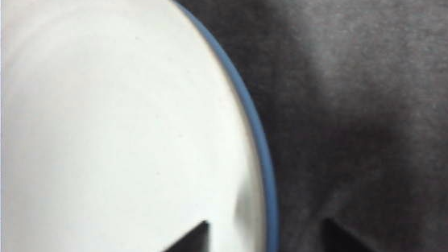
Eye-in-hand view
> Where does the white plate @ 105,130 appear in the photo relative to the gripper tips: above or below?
above
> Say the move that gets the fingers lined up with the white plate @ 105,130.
left: 7.2 cm and up: 1.8 cm
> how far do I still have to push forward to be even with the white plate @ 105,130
5.2 cm
